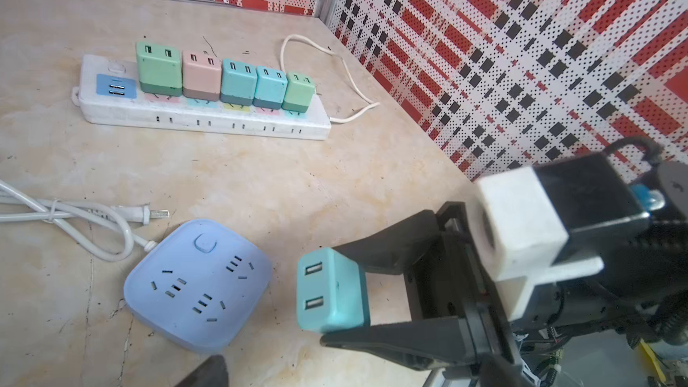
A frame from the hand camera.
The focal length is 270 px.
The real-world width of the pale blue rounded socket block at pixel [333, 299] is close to 4 cm.
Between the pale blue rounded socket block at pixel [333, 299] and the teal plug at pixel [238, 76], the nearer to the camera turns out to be the pale blue rounded socket block.
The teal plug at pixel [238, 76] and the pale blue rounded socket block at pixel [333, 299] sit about 32 cm from each other.
